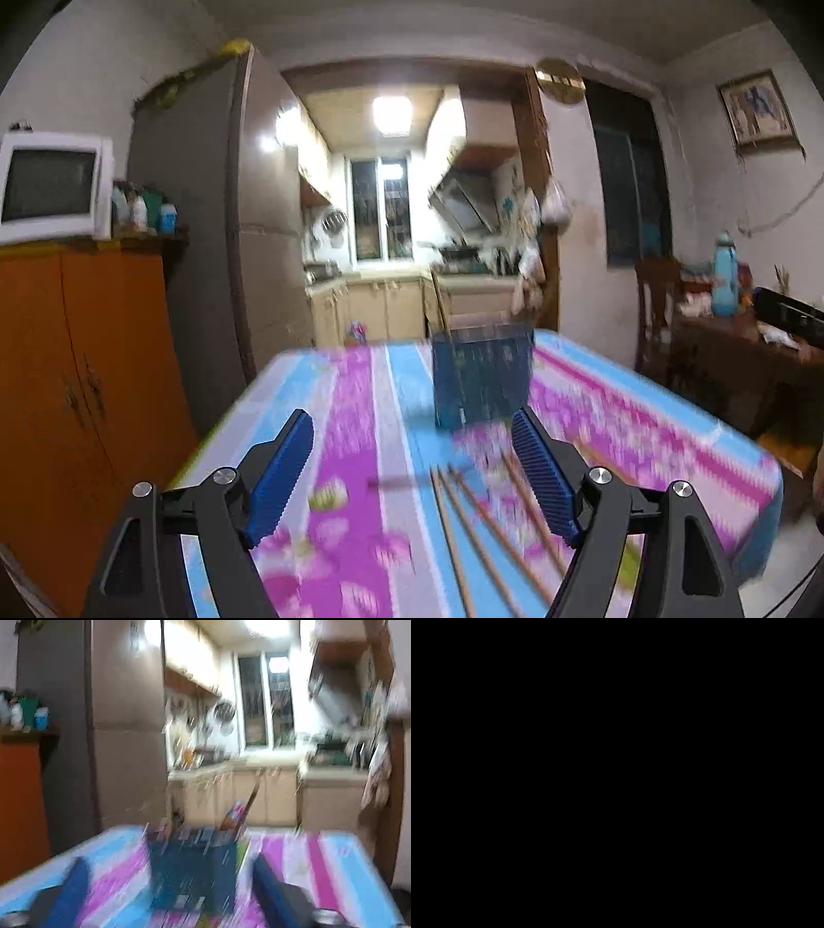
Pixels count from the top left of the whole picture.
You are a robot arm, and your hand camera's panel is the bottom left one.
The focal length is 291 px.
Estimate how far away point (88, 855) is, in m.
0.75
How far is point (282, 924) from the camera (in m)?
0.09
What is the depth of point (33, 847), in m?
1.11
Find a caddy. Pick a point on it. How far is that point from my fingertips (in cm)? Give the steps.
Where the fingertips would meet: pixel (173, 869), depth: about 12.9 cm
Caddy: pixel (192, 875), depth: about 42.2 cm
Ahead = object depth - fingertip depth = 42.2 - 12.9 = 29.3 cm
Right of the fingertips: about 3.2 cm
Down from the fingertips: about 9.2 cm
Distance = sqrt(ahead^2 + right^2 + down^2) = sqrt(29.3^2 + 3.2^2 + 9.2^2) = 30.9 cm
